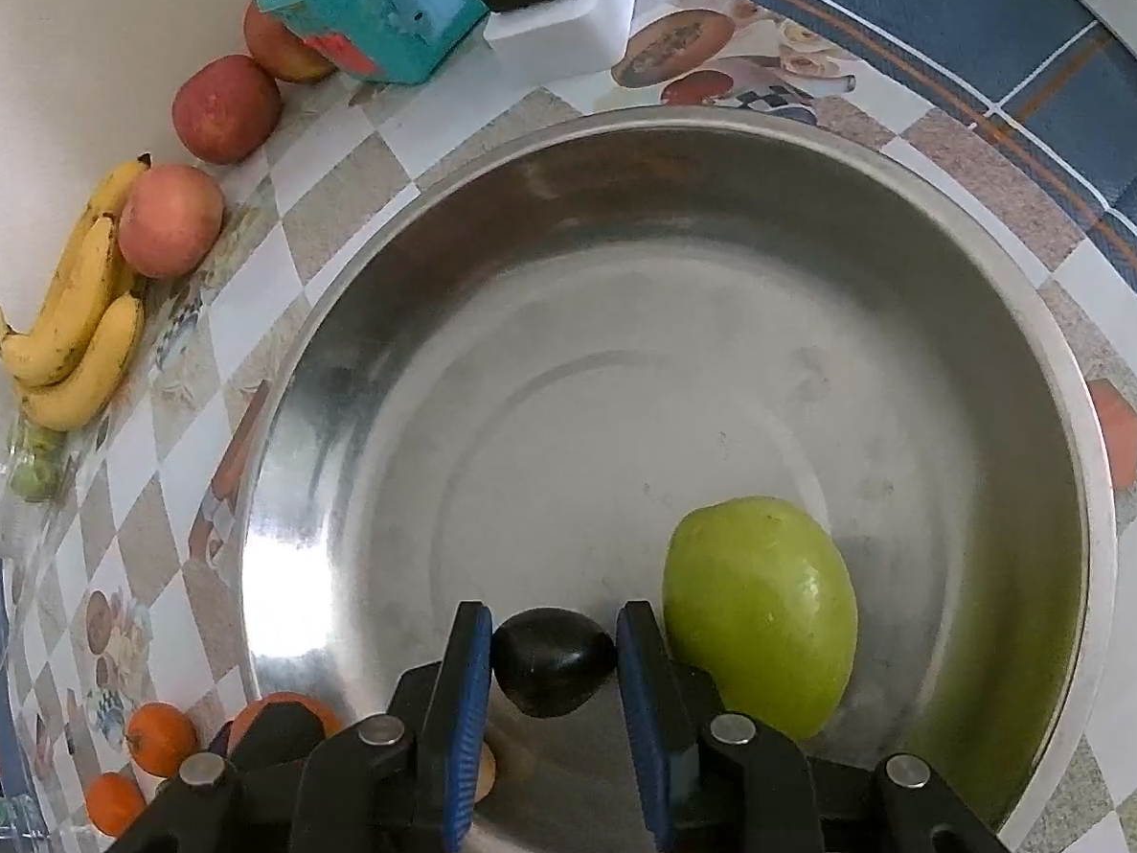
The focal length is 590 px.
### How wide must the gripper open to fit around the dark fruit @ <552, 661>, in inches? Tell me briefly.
Edge to edge, the dark fruit @ <552, 661> spans 1.0in.

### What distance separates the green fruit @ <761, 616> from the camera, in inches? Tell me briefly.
From the lens, the green fruit @ <761, 616> is about 3.9in away.

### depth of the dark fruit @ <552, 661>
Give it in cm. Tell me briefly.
The estimated depth of the dark fruit @ <552, 661> from the camera is 11.3cm.

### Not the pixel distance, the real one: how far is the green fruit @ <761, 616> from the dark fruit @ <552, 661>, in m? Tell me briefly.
The Euclidean distance from the green fruit @ <761, 616> to the dark fruit @ <552, 661> measures 0.042m.

